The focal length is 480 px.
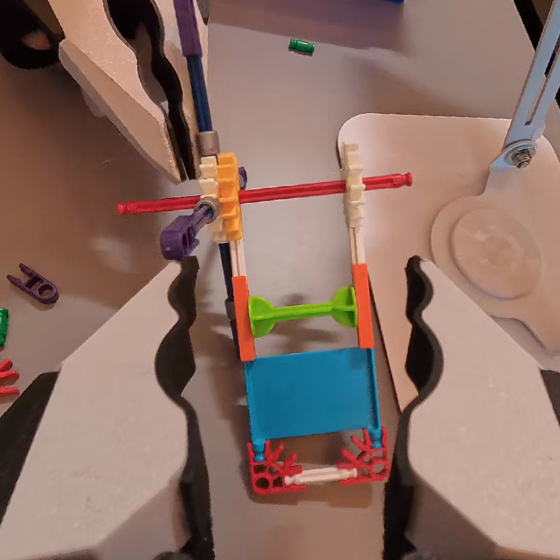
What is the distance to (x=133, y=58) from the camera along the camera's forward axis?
19.9cm

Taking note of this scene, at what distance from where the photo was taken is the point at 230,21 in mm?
352

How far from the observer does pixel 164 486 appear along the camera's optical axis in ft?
0.223

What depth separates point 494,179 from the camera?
0.323 meters

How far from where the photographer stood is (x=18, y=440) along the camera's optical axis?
7.6cm

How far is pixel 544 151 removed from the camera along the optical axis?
1.142 feet

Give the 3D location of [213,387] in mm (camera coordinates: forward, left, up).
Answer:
(236, 32, -54)

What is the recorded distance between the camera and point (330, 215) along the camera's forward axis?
11.59 inches

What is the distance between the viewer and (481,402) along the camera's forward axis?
81mm

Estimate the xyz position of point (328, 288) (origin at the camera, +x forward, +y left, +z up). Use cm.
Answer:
(27.2, -2.9, -0.6)

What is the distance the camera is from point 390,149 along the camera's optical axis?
32.3 cm

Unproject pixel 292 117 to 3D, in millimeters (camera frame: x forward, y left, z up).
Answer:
(324, -10, 105)
